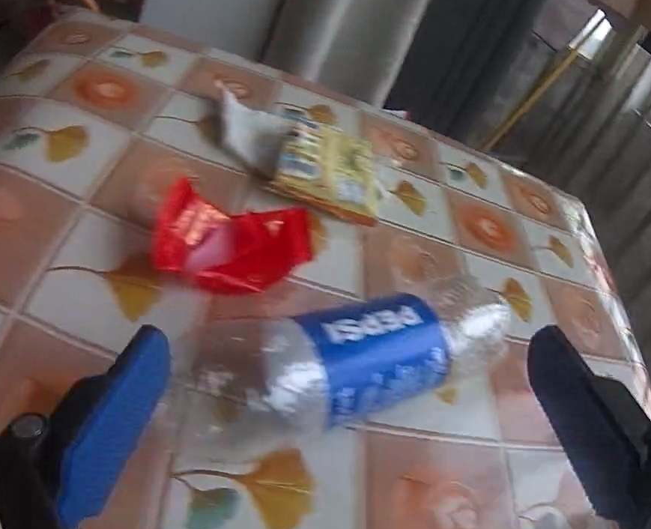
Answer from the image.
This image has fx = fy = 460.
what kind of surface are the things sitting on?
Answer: they're on a table with a checkered covering that has leaf and flower-like patterns.
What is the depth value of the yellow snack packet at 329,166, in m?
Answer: around 0.380 metres
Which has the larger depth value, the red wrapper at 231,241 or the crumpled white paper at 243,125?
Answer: the crumpled white paper
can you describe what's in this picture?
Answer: a gripper is reaching around a clear plastic bottle with a blue pepsi label, with a crumpled red wrapper and a yellowish packet behind it on a patterned table.
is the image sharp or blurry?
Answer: fairly blurry
